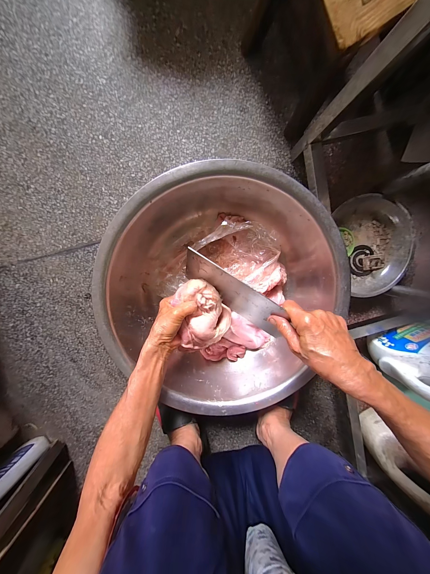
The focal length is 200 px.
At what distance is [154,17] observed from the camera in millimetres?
373

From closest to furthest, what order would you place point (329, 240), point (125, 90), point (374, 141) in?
point (329, 240) < point (125, 90) < point (374, 141)

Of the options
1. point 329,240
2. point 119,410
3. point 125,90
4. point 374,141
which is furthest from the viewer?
point 374,141

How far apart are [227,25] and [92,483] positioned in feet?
2.603

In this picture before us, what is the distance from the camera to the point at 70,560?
0.665 ft

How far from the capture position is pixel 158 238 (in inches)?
15.94

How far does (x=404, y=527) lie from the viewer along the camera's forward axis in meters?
0.178

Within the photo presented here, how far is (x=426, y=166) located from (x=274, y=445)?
56.0 centimetres

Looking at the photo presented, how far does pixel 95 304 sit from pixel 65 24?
526 millimetres

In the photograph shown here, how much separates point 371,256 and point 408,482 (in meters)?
0.493

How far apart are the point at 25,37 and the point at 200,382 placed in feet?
2.423

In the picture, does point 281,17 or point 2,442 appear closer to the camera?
point 281,17

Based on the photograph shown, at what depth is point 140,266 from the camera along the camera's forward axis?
0.408 metres

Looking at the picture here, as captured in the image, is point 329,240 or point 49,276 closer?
point 329,240

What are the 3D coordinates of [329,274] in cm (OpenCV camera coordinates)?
(21.4, -2.2, 37.2)

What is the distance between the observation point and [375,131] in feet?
1.387

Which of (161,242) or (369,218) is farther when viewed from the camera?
(369,218)

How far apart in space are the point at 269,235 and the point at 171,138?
0.281 m

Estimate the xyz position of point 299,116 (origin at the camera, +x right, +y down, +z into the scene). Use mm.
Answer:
(153, -309, 361)

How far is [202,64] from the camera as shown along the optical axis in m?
0.389

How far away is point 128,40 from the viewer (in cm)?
37.7

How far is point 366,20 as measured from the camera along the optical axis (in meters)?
0.222

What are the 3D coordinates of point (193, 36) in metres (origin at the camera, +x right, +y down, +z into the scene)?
(-0.042, -0.478, 0.380)
